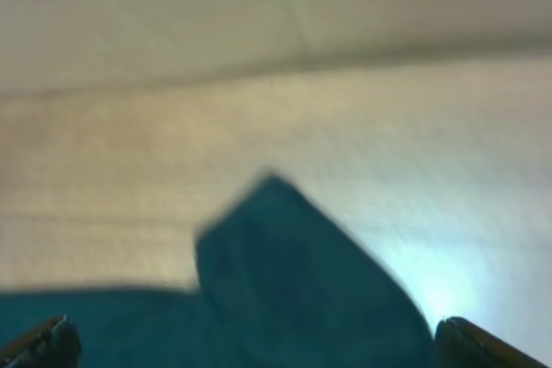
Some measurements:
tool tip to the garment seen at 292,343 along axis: 19.1 cm
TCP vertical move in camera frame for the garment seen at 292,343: down
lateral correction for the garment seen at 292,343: right
